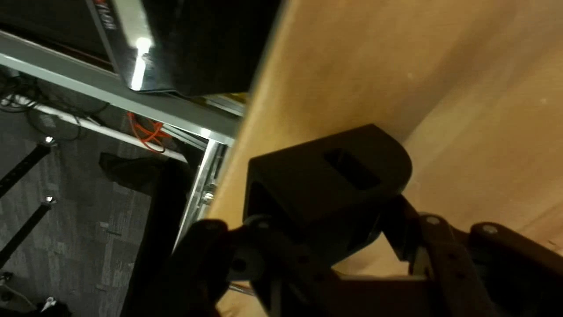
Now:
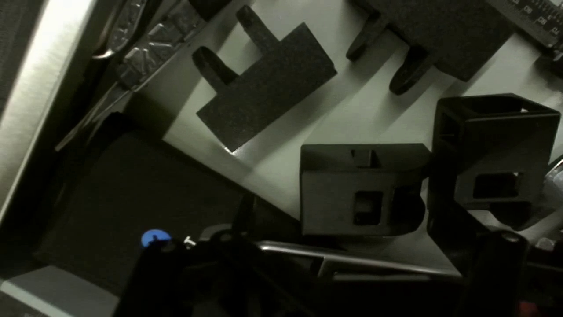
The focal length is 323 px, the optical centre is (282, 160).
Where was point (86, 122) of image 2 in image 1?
out of view
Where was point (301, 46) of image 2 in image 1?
out of view
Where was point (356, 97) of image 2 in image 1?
out of view
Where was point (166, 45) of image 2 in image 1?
out of view
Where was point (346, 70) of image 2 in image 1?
out of view
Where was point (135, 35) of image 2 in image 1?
out of view
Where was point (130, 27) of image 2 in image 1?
out of view
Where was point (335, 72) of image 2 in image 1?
out of view
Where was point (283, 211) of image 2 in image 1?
out of view
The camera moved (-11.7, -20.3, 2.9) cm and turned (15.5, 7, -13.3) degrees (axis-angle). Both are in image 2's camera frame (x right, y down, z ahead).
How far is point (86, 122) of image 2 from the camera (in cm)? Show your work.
Same point in image 1: out of view, so can't triangulate
Depth ≈ 22.1 cm
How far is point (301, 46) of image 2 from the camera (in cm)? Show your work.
Same point in image 1: out of view, so can't triangulate
Depth ≈ 16.4 cm
